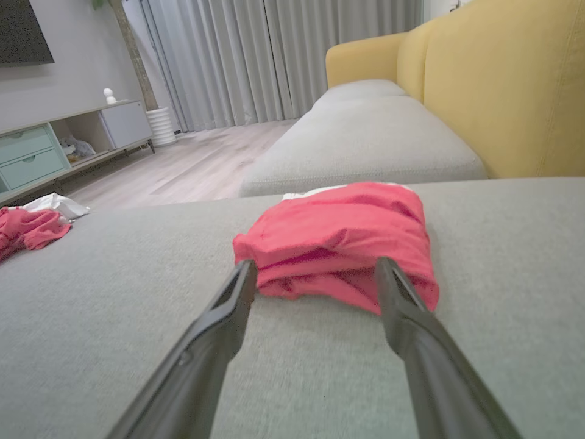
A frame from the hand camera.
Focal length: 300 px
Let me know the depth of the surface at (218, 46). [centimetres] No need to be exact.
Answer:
about 359cm
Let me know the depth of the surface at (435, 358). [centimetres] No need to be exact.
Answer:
about 7cm
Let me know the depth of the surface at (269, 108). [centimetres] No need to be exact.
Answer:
about 377cm
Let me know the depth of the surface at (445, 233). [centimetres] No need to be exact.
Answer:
about 28cm
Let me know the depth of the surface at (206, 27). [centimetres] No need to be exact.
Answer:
about 353cm
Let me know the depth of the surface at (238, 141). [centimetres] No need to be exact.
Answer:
about 297cm
